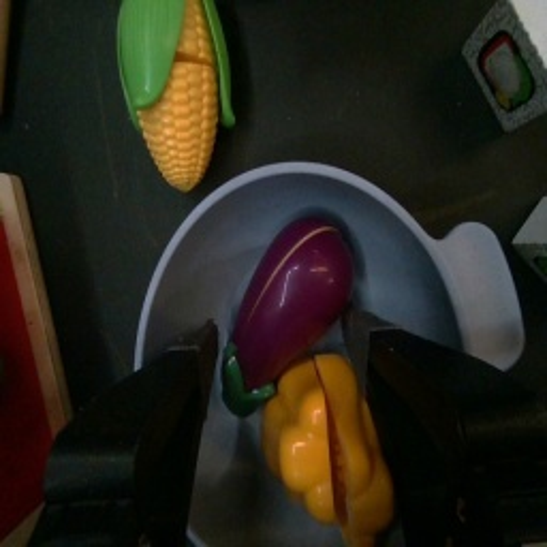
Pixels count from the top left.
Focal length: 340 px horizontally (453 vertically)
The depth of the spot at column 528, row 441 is 7 cm.
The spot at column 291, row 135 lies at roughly 16 cm from the camera.
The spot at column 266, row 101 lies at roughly 16 cm from the camera.
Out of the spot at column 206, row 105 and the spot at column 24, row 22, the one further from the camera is the spot at column 24, row 22.
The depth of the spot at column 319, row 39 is 16 cm.
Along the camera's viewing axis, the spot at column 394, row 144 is 16 cm out.
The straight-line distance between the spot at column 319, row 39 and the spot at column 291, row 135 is 4 cm.
